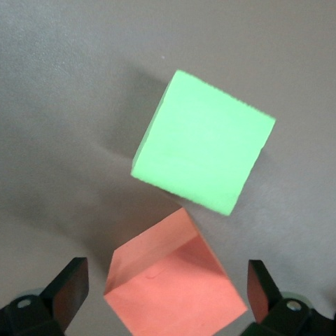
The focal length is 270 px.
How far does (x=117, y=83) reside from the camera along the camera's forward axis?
19.4 centimetres

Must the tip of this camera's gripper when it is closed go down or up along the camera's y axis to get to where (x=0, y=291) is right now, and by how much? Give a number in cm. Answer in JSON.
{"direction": "down", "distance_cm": 2.5}

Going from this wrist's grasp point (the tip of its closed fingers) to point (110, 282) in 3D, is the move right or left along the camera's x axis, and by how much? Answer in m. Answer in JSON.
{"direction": "left", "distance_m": 0.034}

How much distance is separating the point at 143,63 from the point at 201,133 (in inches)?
3.28

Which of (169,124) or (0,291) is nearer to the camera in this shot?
(169,124)

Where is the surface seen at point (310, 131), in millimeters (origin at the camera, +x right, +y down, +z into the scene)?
(115, -29, 212)

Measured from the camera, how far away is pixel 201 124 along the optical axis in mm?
142

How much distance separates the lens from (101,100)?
19.4 centimetres

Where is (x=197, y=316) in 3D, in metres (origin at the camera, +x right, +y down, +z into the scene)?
(0.017, 0.086, 0.156)

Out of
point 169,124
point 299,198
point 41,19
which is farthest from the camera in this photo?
point 299,198

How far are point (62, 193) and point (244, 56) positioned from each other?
6.58 inches

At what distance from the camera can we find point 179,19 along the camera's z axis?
193 millimetres

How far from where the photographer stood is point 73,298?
0.136 meters

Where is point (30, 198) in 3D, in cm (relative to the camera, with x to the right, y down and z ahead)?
(-9.6, 2.2, 19.6)

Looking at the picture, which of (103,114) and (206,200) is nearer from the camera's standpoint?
(206,200)

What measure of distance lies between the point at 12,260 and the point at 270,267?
0.199 m

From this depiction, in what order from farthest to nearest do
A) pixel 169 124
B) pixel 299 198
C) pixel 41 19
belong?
pixel 299 198
pixel 41 19
pixel 169 124

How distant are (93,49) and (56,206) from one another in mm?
113

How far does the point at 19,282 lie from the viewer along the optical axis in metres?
0.202

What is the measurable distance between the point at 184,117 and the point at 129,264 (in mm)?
95

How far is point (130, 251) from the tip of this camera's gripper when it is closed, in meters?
0.034

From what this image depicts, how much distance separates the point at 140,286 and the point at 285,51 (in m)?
0.195

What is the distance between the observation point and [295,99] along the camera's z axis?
0.208m

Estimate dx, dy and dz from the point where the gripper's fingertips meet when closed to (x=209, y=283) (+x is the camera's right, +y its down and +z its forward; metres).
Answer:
(0.023, 0.003, -0.010)

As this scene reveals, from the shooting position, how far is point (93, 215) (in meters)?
0.202

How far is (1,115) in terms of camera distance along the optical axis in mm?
188

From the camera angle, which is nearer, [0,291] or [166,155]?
[166,155]
